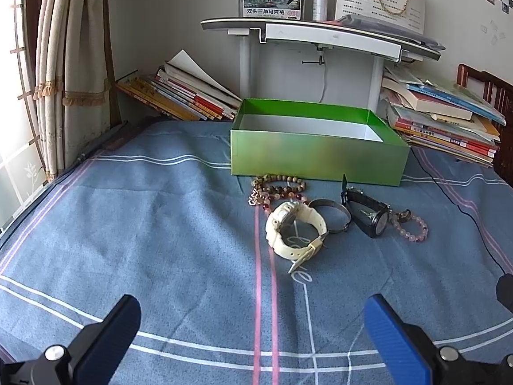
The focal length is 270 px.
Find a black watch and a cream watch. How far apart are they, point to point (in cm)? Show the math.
Black watch: at (374, 226), depth ≈ 29.2 cm
Cream watch: at (288, 212), depth ≈ 27.8 cm
Difference in the image plane ≈ 10.6 cm
Depth difference = 29.2 - 27.8 = 1.4 cm
Total distance = √(difference in the image plane² + depth difference²) = √(10.6² + 1.4²) = 10.7 cm
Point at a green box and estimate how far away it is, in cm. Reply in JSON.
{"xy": [288, 138], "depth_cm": 36.8}
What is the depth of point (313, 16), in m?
0.47
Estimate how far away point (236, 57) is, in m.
0.65
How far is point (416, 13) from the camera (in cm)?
43.3
